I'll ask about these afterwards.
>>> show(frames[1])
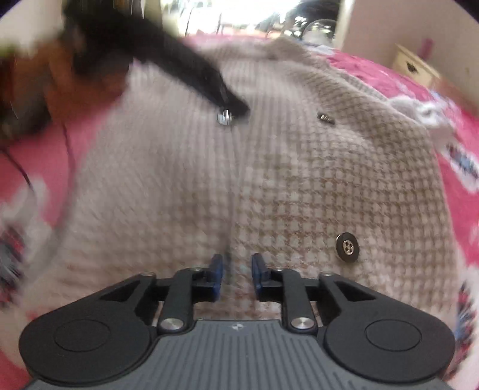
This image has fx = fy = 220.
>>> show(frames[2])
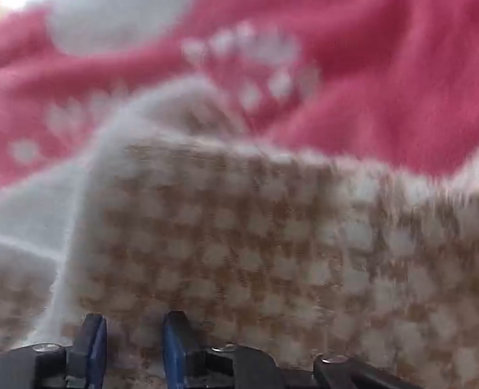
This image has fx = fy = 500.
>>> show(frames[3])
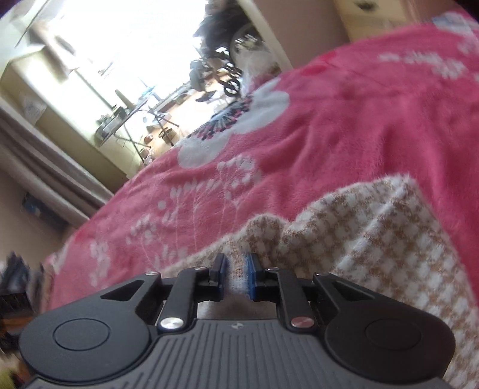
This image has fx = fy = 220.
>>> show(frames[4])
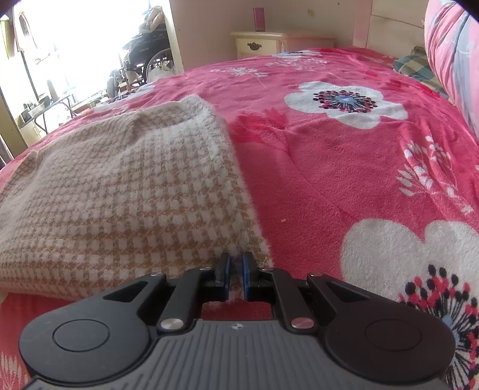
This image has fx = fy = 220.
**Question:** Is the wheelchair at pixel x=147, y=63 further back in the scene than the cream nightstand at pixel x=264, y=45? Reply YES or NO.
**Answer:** YES

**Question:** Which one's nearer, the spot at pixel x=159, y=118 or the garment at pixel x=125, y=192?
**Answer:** the garment at pixel x=125, y=192

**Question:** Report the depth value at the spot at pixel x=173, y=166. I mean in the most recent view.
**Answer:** 0.177 m

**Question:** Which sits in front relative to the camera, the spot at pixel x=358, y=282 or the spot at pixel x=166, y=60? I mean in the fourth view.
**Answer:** the spot at pixel x=358, y=282

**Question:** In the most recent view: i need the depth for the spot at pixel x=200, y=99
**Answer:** 0.280 m

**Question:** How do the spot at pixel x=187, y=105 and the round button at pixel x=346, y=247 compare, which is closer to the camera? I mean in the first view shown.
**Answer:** the round button at pixel x=346, y=247

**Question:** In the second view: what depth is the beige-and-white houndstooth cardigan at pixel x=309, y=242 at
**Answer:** 0.140 m

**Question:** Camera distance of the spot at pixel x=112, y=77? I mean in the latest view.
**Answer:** 1.659 m

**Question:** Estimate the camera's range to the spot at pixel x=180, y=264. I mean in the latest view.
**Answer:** 0.126 m

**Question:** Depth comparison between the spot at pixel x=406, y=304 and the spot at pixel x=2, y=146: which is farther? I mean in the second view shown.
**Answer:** the spot at pixel x=2, y=146

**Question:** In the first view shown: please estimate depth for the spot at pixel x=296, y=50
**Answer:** 0.409 m

